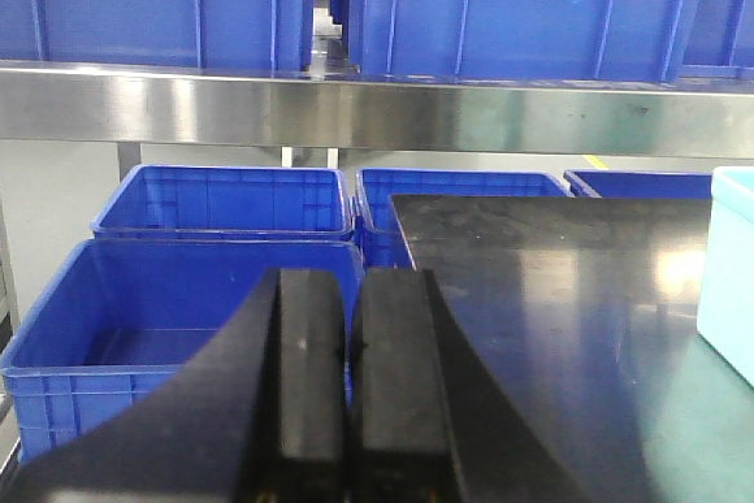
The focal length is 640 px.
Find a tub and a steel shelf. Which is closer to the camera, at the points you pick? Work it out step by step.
Tub: pixel (733, 265), depth ≈ 34.4 cm
Steel shelf: pixel (251, 107), depth ≈ 53.7 cm
Compare the depths: 34.4 < 53.7
Closer to the camera: tub
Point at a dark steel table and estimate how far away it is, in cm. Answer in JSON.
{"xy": [551, 304], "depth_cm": 41.4}
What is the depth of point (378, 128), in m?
0.552
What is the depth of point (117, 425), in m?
0.071
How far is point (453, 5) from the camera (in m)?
0.579
